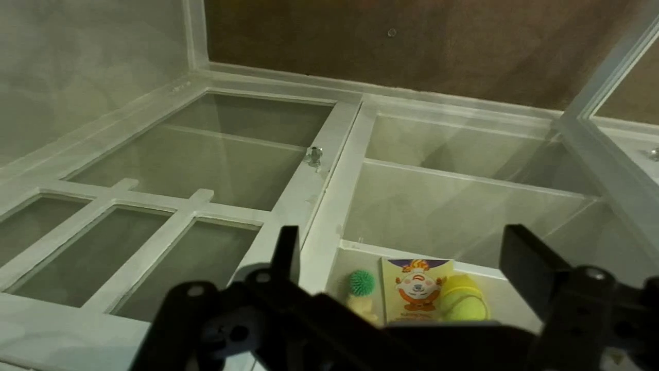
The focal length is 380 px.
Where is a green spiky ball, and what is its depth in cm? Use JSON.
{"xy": [362, 280], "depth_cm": 56.3}
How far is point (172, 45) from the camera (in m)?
1.03
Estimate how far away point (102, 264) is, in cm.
46.5
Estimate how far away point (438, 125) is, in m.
1.01
